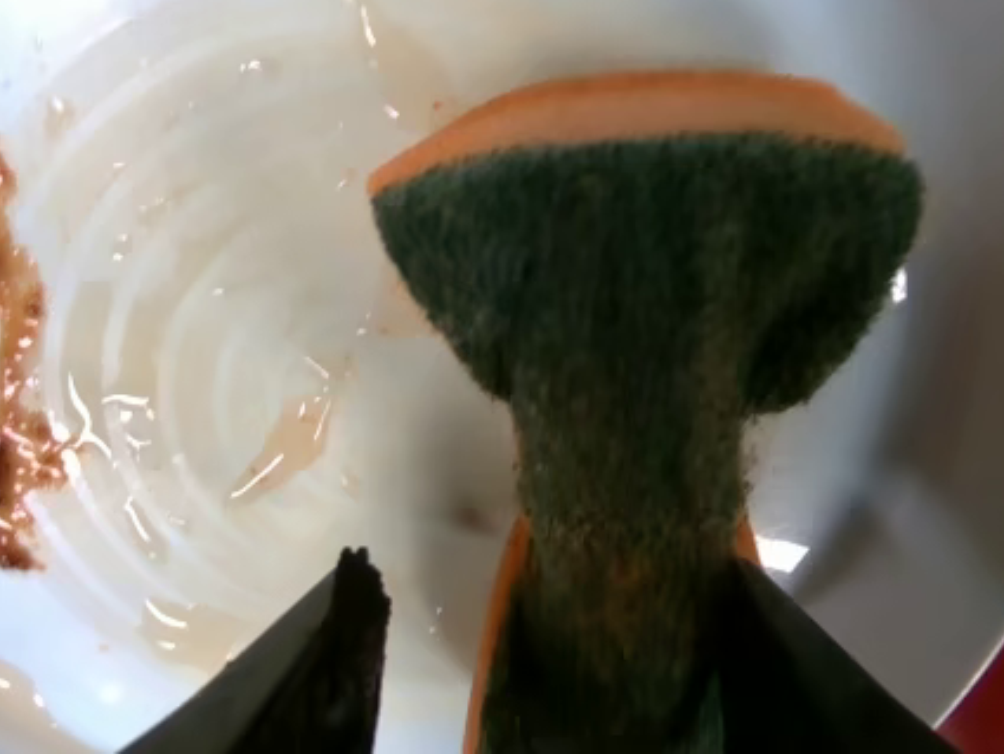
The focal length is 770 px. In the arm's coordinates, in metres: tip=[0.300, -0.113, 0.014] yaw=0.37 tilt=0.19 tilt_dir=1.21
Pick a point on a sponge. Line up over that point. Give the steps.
Sponge: pixel (646, 225)
Spot straight below the gripper: (542, 602)
Error right in the picture ≈ 0.007 m
Error up in the picture ≈ 0.050 m
Picture right, in the arm's axes = (cos(yaw), sin(yaw)) = (cos(0.37), sin(0.37)) = (0.932, 0.362)
Picture up, in the arm's axes = (-sin(yaw), cos(yaw)) = (-0.362, 0.932)
Move = error right × picture right + error up × picture up = 0.007 × (0.932, 0.362) + 0.050 × (-0.362, 0.932) = (-0.012, 0.049) m
Target = tip + move = (0.300, -0.113) + (-0.012, 0.049) = (0.288, -0.064) m
Distance to move = √((-0.012)² + 0.049²) = 0.050 m
Lined up already (within 0.02 m)? 0.050 ≥ 0.02, so no
